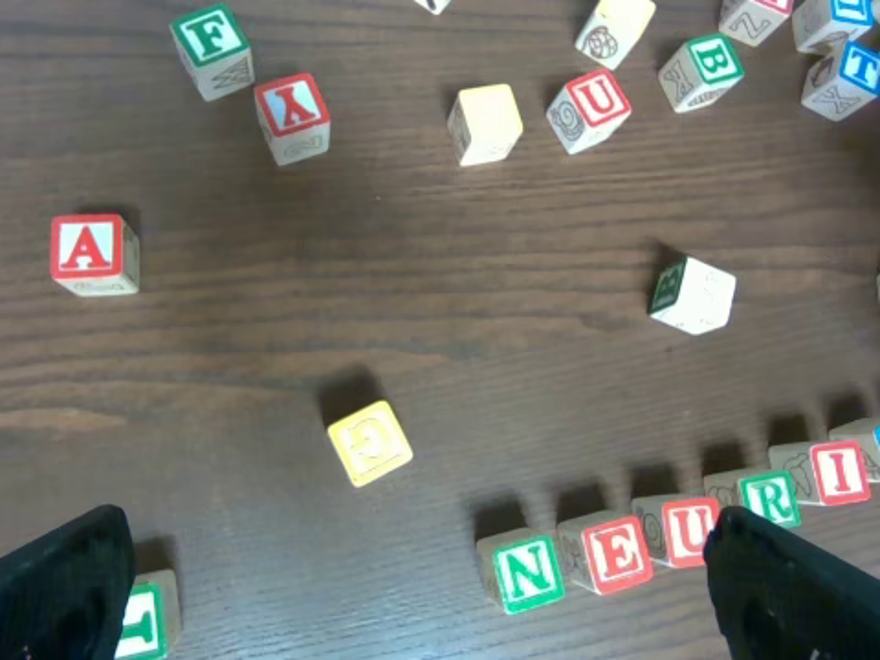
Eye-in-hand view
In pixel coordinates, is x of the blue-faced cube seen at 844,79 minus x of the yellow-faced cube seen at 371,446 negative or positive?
Positive
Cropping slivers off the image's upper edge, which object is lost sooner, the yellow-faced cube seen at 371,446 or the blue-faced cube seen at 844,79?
The blue-faced cube
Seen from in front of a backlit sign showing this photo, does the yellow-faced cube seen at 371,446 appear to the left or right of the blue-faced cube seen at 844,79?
Left
